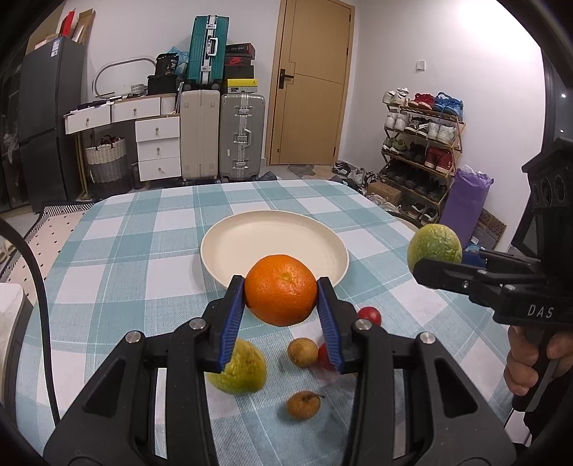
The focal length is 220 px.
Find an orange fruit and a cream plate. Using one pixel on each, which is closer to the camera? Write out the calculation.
Orange fruit: pixel (279, 284), depth: about 10.7 cm
Cream plate: pixel (239, 240), depth: about 40.1 cm
Depths: 10.7 < 40.1
Closer to the camera: orange fruit
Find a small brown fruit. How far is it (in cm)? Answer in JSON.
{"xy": [303, 350], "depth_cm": 20.5}
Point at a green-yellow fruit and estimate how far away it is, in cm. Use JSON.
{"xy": [243, 376], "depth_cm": 15.5}
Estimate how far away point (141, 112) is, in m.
1.476
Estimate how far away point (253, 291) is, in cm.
10.9
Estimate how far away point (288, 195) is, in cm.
63.3
